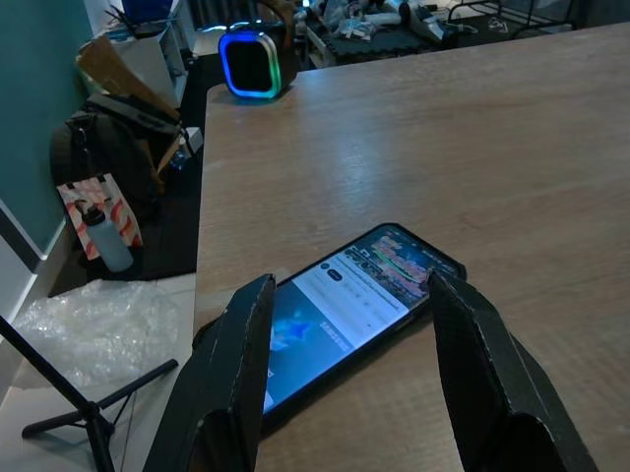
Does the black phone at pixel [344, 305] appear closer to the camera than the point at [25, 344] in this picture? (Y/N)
Y.

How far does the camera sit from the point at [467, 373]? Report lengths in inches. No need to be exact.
3 inches.

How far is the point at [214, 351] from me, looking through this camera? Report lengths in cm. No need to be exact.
8 centimeters.

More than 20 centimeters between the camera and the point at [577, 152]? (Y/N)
Y.

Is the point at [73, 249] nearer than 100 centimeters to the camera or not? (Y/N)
N.

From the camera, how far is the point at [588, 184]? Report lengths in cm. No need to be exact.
32 centimeters.

